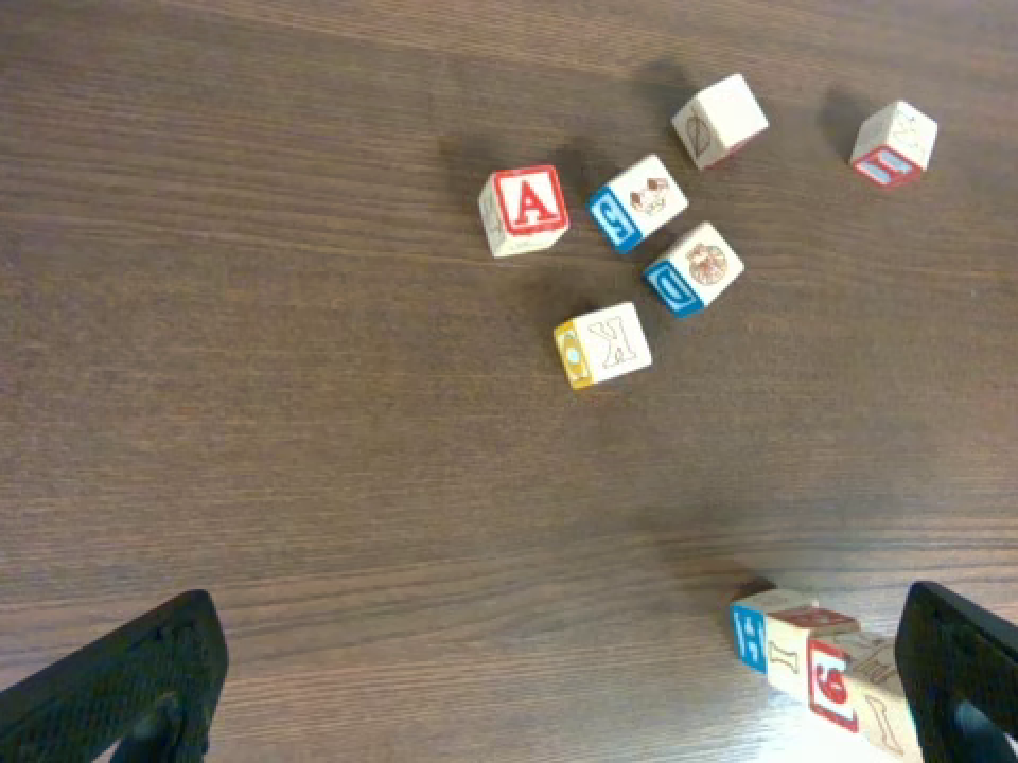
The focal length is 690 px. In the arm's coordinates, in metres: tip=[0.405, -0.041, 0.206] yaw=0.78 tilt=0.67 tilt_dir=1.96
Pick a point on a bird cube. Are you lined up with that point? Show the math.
Bird cube: at (637, 202)
Going straight down, the gripper lands at: (417, 531)
Error right in the image ≈ 0.092 m
Error up in the image ≈ 0.153 m
Image right, in the arm's axes = (cos(yaw), sin(yaw)) = (cos(0.78), sin(0.78)) = (0.711, 0.703)
Image up, in the arm's axes = (-sin(yaw), cos(yaw)) = (-0.703, 0.711)
Move = error right × image right + error up × image up = 0.092 × (0.711, 0.703) + 0.153 × (-0.703, 0.711) = (-0.042, 0.173) m
New position = tip + move = (0.405, -0.041) + (-0.042, 0.173) = (0.363, 0.132) m
Distance to move = √((-0.042)² + 0.173²) = 0.178 m
Lined up (within 0.02 m)? 0.178 ≥ 0.02, so no
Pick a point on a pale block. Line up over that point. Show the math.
Pale block: at (599, 340)
Going straight down, the gripper lands at: (417, 531)
Error right in the image ≈ 0.073 m
Error up in the image ≈ 0.085 m
Image right, in the arm's axes = (cos(yaw), sin(yaw)) = (cos(0.78), sin(0.78)) = (0.711, 0.703)
Image up, in the arm's axes = (-sin(yaw), cos(yaw)) = (-0.703, 0.711)
Move = error right × image right + error up × image up = 0.073 × (0.711, 0.703) + 0.085 × (-0.703, 0.711) = (-0.008, 0.112) m
New position = tip + move = (0.405, -0.041) + (-0.008, 0.112) = (0.397, 0.071) m
Distance to move = √((-0.008)² + 0.112²) = 0.112 m
Lined up already (within 0.02 m)? 0.112 ≥ 0.02, so no
